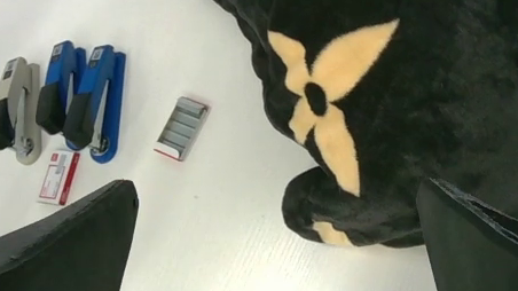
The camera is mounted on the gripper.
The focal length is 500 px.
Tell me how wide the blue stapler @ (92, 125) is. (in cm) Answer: 5.9 centimeters.
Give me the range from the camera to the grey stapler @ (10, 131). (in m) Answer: 0.626 meters.
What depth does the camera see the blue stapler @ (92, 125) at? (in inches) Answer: 23.2 inches.
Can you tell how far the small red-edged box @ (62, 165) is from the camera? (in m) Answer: 0.623 meters.
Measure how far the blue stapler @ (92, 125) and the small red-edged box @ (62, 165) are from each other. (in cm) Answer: 7.9 centimeters.
